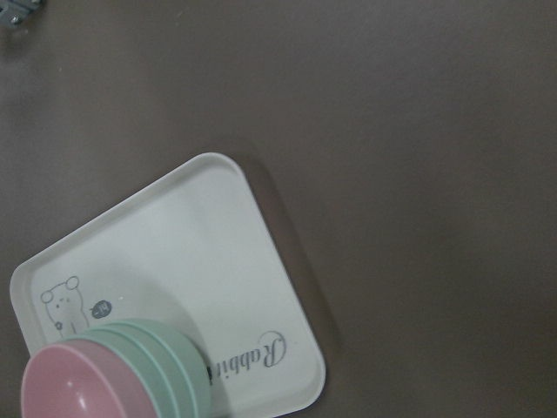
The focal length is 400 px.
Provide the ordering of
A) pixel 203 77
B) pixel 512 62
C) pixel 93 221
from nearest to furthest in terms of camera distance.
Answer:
pixel 512 62, pixel 203 77, pixel 93 221

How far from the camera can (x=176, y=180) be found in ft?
1.17

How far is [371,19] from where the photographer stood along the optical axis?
29.2 cm

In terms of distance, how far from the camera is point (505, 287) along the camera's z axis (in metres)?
0.27

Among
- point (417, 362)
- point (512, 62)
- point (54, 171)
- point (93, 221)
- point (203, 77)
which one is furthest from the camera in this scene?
point (54, 171)

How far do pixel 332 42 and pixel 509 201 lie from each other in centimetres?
16.9

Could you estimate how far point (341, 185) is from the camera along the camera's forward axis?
306mm

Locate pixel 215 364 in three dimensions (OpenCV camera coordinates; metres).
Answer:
(-0.056, 0.138, 0.354)

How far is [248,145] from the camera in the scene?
1.091ft

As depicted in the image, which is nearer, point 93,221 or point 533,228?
point 533,228

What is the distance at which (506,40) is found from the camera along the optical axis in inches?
10.30

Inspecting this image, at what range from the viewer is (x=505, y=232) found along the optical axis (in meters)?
0.27

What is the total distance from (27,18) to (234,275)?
0.35 meters

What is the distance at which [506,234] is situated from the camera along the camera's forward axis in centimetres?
26.8

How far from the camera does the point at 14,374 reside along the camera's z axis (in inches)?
17.85

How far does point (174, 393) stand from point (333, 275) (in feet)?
0.46

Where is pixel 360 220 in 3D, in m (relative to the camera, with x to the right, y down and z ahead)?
(0.061, 0.010, 0.302)

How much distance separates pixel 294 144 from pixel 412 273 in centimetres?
13.2

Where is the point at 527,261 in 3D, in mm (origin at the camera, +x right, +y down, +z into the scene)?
(163, 35, 264)

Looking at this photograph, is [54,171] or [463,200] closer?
[463,200]

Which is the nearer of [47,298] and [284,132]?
[284,132]

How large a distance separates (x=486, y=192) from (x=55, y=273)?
410 millimetres

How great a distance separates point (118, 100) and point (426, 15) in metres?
0.27
